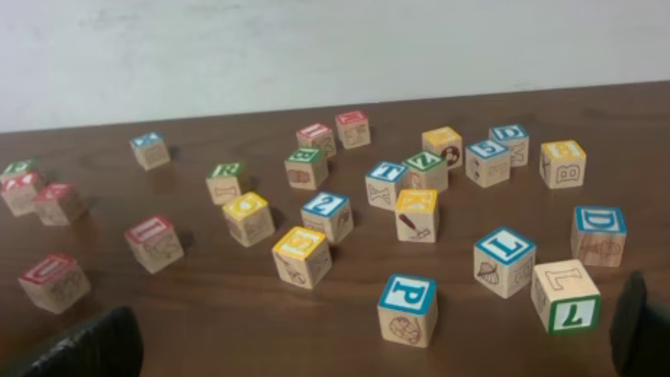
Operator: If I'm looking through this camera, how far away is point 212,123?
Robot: 64.2 cm
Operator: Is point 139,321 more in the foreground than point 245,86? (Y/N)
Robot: Y
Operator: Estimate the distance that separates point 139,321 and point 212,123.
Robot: 34.2 cm
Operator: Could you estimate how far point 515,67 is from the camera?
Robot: 57.0 cm
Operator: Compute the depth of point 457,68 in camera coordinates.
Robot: 58.3 cm
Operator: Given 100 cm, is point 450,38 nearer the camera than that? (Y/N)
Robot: Y
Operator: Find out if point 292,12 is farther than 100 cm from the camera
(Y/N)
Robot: N
